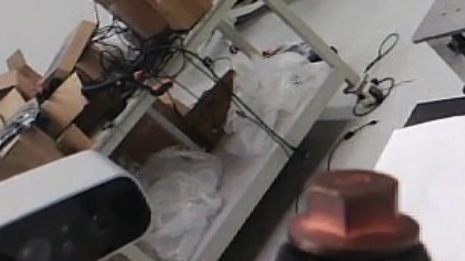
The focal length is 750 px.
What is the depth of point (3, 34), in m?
3.763
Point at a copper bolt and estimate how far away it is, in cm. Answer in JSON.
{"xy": [352, 219], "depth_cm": 10.9}
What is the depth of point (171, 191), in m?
2.752
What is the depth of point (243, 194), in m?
2.599
